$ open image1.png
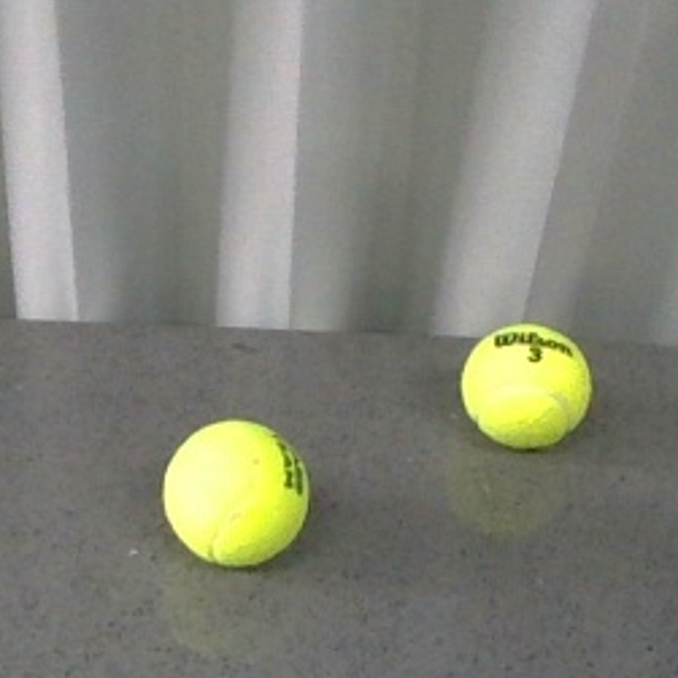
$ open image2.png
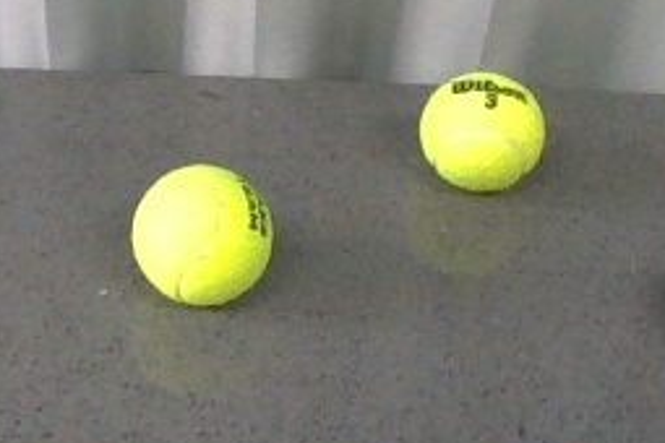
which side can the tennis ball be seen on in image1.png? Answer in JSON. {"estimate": "left"}
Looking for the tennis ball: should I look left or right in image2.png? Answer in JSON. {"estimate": "left"}
